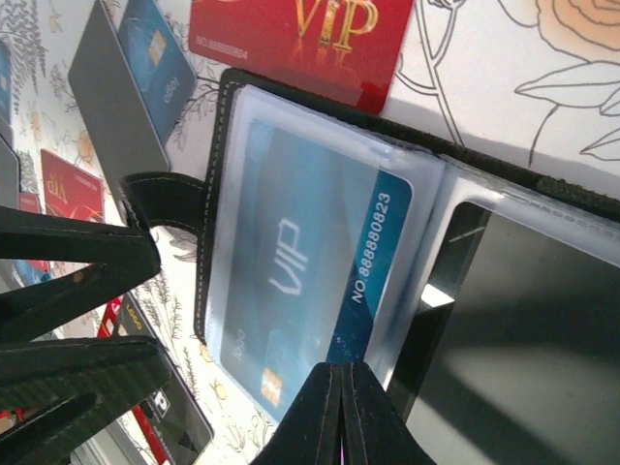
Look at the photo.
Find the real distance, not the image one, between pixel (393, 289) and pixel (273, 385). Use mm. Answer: Close to 57 mm.
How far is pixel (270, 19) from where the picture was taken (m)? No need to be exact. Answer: About 0.12 m from the camera.
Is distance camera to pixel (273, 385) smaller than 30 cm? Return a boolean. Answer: True
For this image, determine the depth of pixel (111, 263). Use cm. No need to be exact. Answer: Pixel (111, 263) sits about 13 cm away.
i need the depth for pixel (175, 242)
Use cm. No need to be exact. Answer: That's 18 cm.
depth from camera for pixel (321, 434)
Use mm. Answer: It's 62 mm away.
